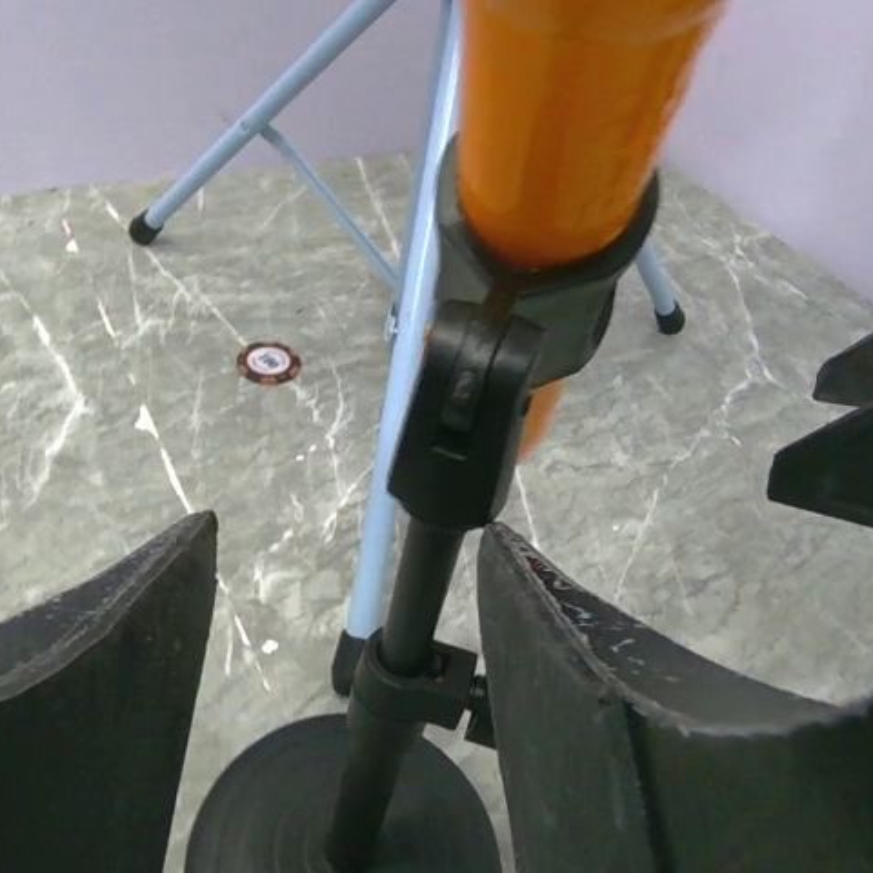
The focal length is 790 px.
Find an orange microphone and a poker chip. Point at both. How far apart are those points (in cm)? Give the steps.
Orange microphone: at (575, 71), depth ≈ 10.1 cm
Poker chip: at (264, 362), depth ≈ 49.6 cm
Difference across the image ≈ 9.7 cm
Depth difference = 49.6 − 10.1 = 39.5 cm
Straight-line distance = √(difference across the image² + depth difference²) = √(9.7² + 39.5²) = 40.7 cm
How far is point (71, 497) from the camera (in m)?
0.402
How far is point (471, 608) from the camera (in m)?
0.385
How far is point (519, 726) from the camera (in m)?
0.104
